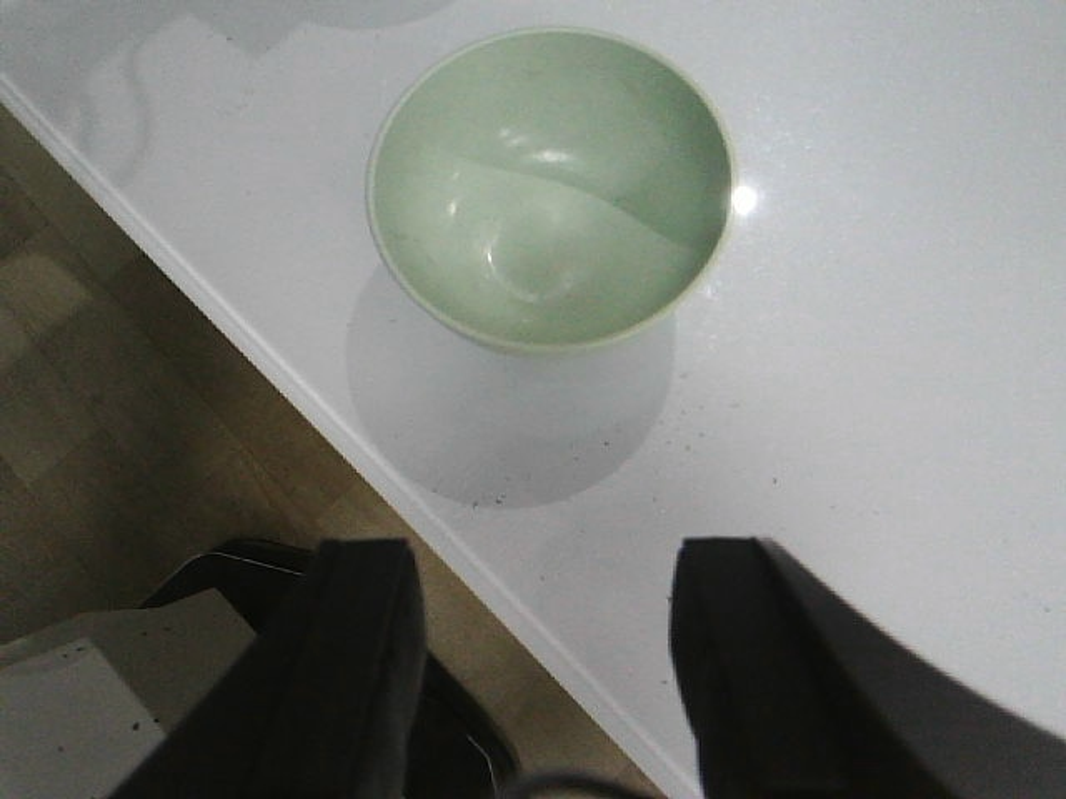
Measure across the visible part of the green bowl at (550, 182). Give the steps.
True size ≈ 12.8 cm
Opposite edges: (368, 190), (728, 190)
Size in the image = 728 − 368 = 360 px
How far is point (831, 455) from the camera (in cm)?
32.5
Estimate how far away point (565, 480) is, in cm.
32.5
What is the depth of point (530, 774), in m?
1.038
